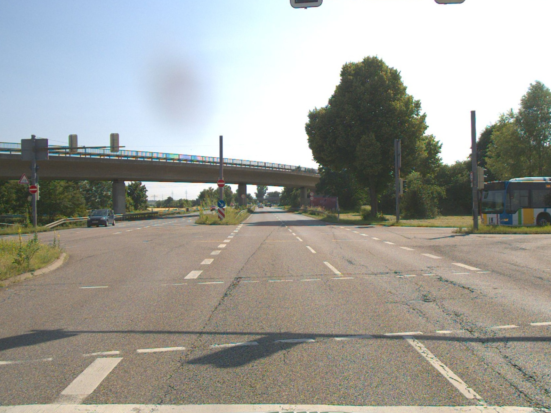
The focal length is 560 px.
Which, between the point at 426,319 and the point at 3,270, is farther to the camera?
the point at 3,270

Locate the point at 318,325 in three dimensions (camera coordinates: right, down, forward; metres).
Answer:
(0.55, 1.44, 7.13)

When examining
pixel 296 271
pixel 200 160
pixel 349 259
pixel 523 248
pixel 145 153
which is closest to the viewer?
pixel 296 271

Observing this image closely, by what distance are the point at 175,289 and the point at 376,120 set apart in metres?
44.5

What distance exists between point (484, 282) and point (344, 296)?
3378 mm

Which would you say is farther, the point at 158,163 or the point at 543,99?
the point at 158,163

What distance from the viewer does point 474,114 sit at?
101ft

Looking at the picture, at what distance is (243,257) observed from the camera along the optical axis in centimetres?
1646

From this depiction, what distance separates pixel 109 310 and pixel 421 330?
4.44 m

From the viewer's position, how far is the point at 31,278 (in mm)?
11594

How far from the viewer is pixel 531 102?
155 feet

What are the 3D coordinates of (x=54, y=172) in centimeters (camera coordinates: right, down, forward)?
(-2461, -365, 6263)

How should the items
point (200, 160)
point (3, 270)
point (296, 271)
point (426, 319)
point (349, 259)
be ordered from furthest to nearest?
point (200, 160) > point (349, 259) > point (296, 271) > point (3, 270) > point (426, 319)

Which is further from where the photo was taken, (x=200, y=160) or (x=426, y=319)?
(x=200, y=160)

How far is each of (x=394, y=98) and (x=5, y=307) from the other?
47.0m

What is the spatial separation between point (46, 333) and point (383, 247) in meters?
14.9

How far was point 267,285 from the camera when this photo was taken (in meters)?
10.8

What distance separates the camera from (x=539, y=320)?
24.8ft

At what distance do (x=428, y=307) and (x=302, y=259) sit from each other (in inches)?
298

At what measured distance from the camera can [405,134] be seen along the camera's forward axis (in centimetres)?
5132

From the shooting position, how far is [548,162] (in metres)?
45.3

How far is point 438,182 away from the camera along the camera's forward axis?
7812cm

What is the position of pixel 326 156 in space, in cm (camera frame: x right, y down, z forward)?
(478, -449, 5231)
